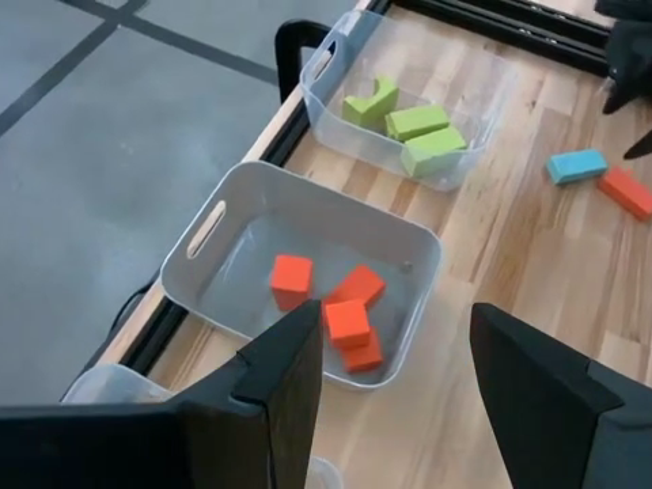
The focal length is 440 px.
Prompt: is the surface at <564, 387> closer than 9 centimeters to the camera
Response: Yes.

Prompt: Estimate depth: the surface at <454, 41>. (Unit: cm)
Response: 57

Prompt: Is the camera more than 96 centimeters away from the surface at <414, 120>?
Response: No.

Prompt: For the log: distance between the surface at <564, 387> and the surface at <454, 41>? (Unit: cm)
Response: 60

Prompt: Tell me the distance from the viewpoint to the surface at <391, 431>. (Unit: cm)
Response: 36

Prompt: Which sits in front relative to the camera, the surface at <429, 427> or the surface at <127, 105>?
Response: surface at <429, 427>

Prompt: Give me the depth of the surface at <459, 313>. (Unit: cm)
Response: 40

